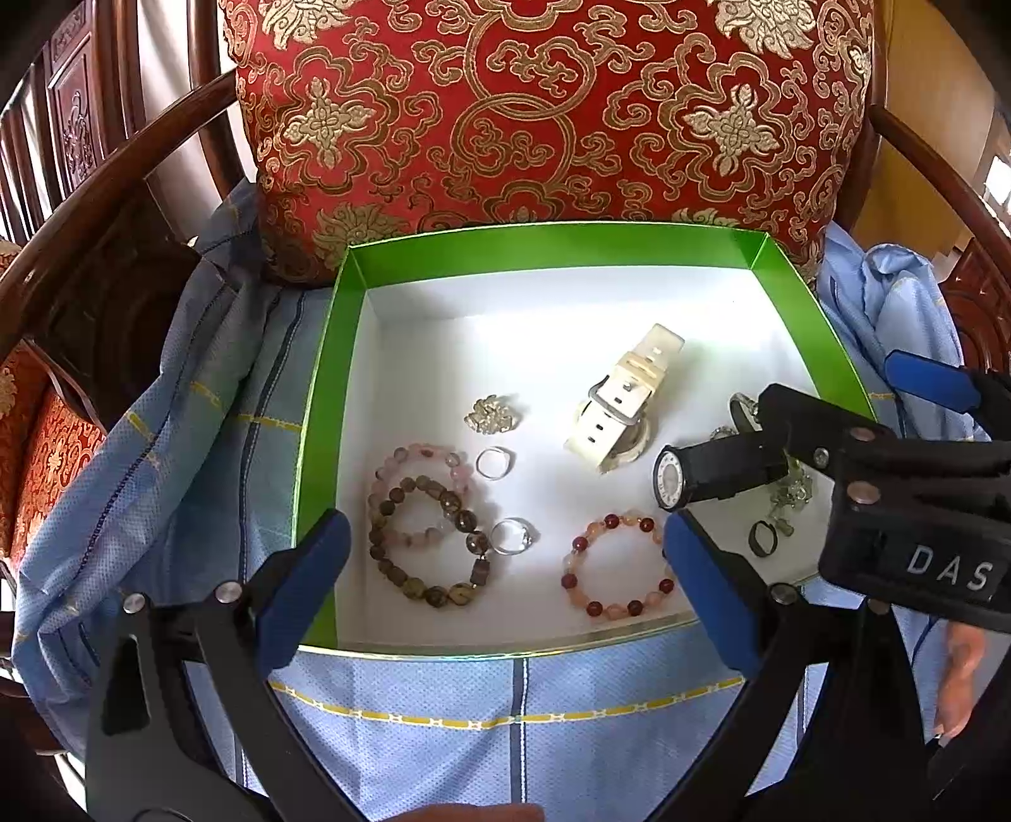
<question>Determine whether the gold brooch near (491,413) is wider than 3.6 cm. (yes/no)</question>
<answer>no</answer>
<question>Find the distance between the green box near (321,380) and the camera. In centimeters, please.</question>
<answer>approximately 16.1 cm</answer>
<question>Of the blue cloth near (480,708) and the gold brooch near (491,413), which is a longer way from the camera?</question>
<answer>the gold brooch</answer>
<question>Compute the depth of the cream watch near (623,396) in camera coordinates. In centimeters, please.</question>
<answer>approximately 16.3 cm</answer>
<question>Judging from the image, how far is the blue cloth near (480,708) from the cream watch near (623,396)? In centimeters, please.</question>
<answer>approximately 16.4 cm</answer>
